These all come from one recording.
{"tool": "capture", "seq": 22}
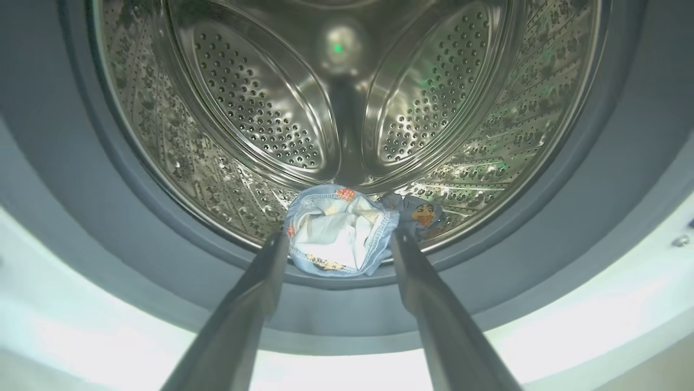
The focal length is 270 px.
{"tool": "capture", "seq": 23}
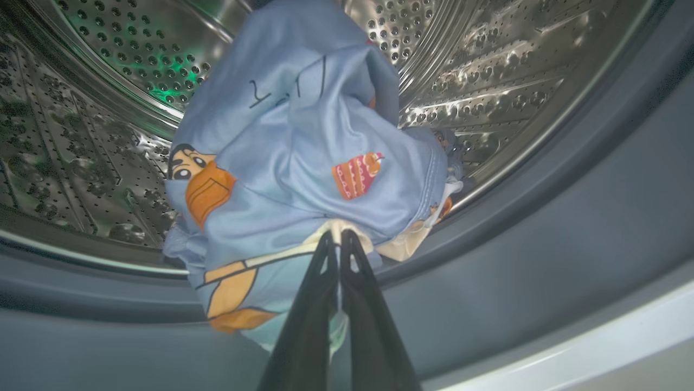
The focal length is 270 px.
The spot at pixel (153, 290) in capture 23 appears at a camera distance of 14.6 centimeters.
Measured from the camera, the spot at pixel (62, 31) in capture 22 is 11.0 centimeters away.
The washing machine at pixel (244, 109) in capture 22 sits 44.8 centimeters from the camera.
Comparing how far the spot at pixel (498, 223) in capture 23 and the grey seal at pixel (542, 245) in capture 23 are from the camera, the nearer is the grey seal at pixel (542, 245) in capture 23.
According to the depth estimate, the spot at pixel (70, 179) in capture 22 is 12.1 centimeters from the camera.
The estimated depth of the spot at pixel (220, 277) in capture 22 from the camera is 19.7 centimeters.
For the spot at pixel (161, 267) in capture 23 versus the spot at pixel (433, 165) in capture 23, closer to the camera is the spot at pixel (433, 165) in capture 23.
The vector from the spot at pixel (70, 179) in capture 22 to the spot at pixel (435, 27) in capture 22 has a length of 45.1 centimeters.
